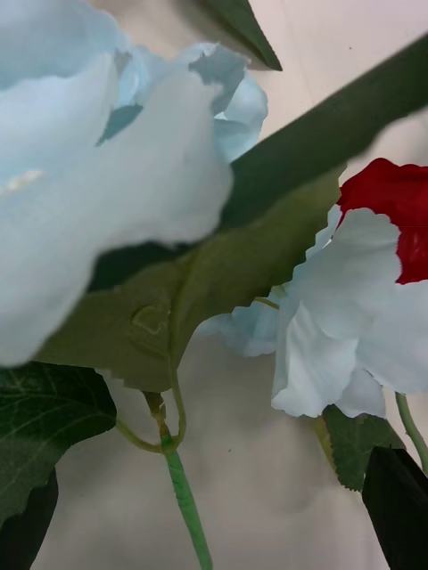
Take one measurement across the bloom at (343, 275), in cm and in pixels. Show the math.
Actual size ≈ 8.5 cm
Endpoints: (343, 186), (343, 411)
Apparent size = 411 − 186 = 225 px
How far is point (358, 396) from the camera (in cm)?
10.8
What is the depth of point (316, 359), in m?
0.093
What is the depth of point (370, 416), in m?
0.167
